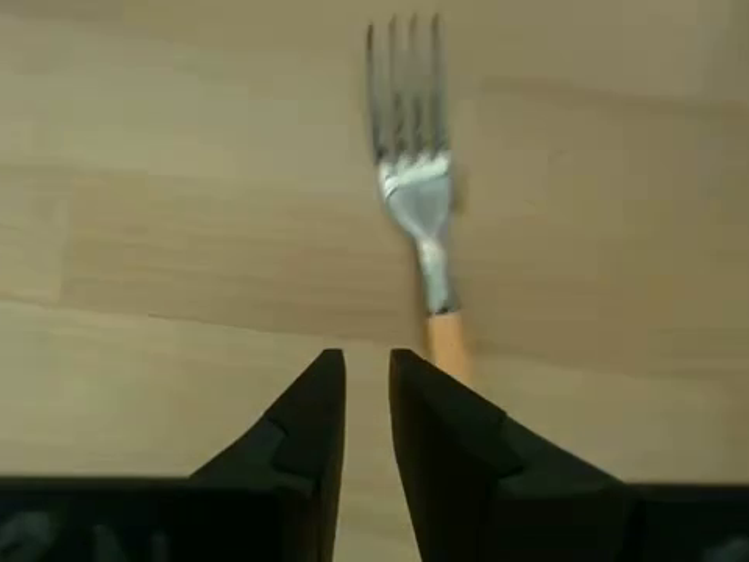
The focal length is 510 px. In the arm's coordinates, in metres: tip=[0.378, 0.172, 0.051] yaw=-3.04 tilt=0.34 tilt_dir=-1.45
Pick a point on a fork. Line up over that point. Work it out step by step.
Fork: at (425, 186)
Spot straight below the gripper: (356, 335)
Offset right in the image: about 0.022 m
Offset up in the image: about 0.049 m
Image right, in the arm's axes = (cos(yaw), sin(yaw)) = (cos(-3.04), sin(-3.04)) = (-0.995, -0.101)
Image up, in the arm's axes = (-sin(yaw), cos(yaw)) = (0.101, -0.995)
Move = offset right * image right + offset up * image up = 0.022 * (-0.995, -0.101) + 0.049 * (0.101, -0.995) = (-0.017, -0.051) m
Goal = tip + move = (0.378, 0.172) + (-0.017, -0.051) = (0.361, 0.121) m
Distance to move = sqrt((-0.017)^2 + (-0.051)^2) = 0.054 m
Lined up already (within 0.02 m)? 0.054 >= 0.02, so no
